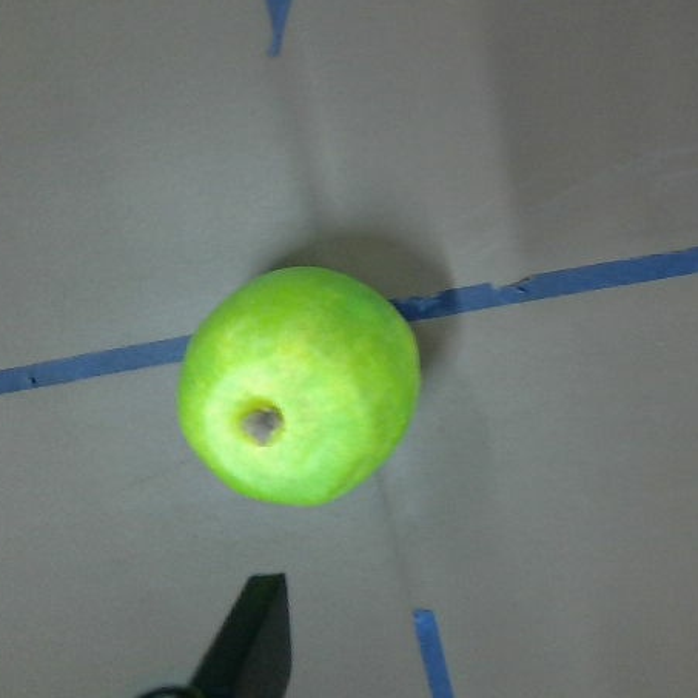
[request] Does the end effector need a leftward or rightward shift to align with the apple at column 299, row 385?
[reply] Horizontally, the apple at column 299, row 385 is offset from the gripper to the left.
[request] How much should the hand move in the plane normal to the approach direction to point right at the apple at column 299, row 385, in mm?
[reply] Aligning the claw with the apple at column 299, row 385 in the gripper's own frame takes 54 millimeters left and 38 millimeters up.
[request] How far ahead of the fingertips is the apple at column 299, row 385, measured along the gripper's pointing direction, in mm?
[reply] Counting only the direction the gripper points, the apple at column 299, row 385 is ahead of the jaw tips by 42 millimeters.
